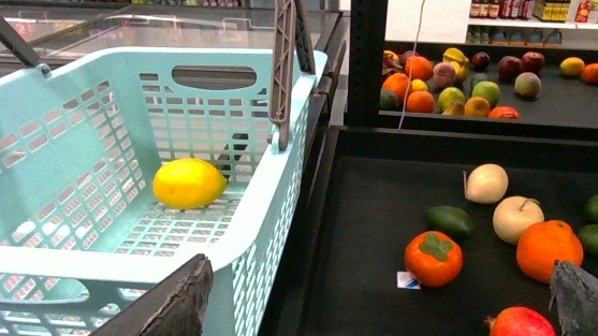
- Let me know the length of the lemon.
- ~0.087m
- What's the lemon's width?
- ~0.062m
- dist the lemon at column 190, row 183 to the light-blue basket at column 64, row 275?
- ~0.330m
